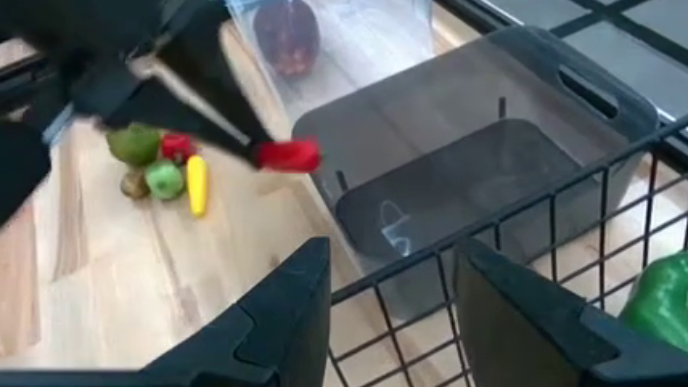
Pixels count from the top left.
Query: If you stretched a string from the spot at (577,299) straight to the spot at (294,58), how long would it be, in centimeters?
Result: The direct distance between the spot at (577,299) and the spot at (294,58) works out to 36 centimeters.
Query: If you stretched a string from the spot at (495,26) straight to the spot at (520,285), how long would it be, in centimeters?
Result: The direct distance between the spot at (495,26) and the spot at (520,285) works out to 45 centimeters.
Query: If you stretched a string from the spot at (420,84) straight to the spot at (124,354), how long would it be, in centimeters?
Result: The direct distance between the spot at (420,84) and the spot at (124,354) works out to 28 centimeters.
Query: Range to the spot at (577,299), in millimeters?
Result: The range from the camera to the spot at (577,299) is 77 millimeters.
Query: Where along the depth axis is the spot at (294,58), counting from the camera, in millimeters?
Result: Along the camera's viewing axis, the spot at (294,58) is 411 millimeters out.
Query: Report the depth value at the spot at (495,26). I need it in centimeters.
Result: The spot at (495,26) lies at roughly 49 centimeters from the camera.
